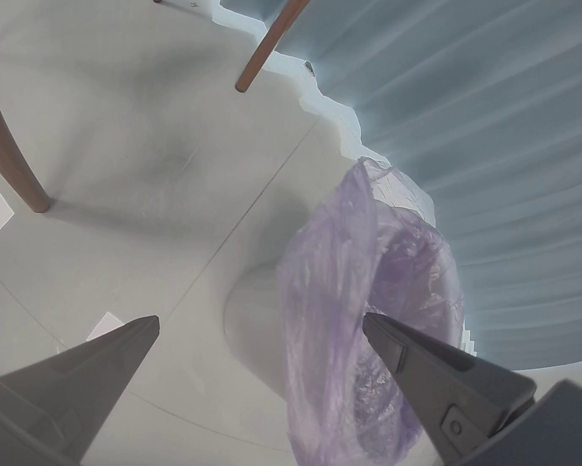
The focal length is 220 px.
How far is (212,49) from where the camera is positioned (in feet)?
1.243

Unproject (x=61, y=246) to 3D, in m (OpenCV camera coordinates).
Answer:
(-0.288, 0.025, 0.188)

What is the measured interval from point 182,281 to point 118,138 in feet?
0.790

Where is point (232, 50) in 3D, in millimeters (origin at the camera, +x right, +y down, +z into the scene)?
(-130, -443, 416)

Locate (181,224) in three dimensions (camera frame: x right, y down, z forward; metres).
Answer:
(-0.161, -0.011, 0.300)

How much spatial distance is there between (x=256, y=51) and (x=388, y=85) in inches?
15.88

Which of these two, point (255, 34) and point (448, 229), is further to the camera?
point (448, 229)

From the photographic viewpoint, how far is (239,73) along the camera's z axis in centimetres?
41.8

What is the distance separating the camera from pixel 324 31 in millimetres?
434

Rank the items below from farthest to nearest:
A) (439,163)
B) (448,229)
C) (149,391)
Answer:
(448,229), (439,163), (149,391)

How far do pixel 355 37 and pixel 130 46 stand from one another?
518 mm

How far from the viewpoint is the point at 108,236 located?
23.1 cm

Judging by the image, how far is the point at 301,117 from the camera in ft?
1.709

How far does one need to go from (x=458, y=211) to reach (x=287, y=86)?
68.6cm

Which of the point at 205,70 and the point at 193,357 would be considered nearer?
the point at 193,357

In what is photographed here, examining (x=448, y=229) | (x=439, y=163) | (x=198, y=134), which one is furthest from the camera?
(x=448, y=229)

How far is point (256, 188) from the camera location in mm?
396

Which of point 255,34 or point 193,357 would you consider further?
point 255,34

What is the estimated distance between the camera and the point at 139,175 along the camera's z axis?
26.8 centimetres

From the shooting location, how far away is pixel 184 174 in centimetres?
31.3

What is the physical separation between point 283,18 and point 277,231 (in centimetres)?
37.4

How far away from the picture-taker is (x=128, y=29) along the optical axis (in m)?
0.256

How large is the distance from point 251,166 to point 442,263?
338 millimetres
